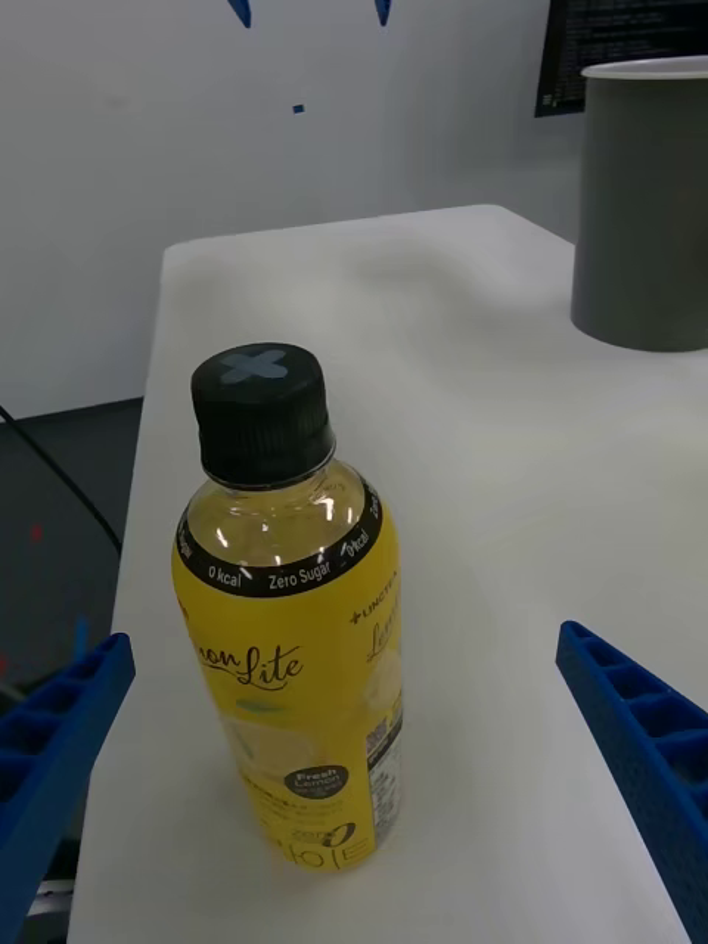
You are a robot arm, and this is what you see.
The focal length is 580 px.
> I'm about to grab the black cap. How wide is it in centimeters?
2.8 cm.
